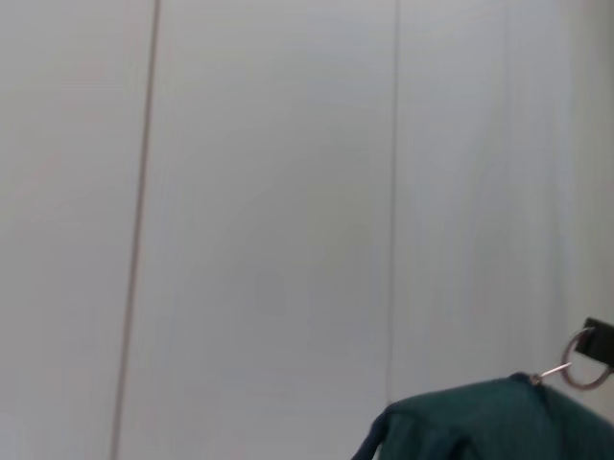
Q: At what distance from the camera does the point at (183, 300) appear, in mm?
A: 502 millimetres
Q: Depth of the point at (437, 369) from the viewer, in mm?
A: 812 millimetres
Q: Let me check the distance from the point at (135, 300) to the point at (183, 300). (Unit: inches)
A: 1.8 inches
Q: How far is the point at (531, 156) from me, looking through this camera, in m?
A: 1.095 metres
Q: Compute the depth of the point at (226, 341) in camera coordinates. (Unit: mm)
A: 535 millimetres
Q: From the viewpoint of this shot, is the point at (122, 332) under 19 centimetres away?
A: no
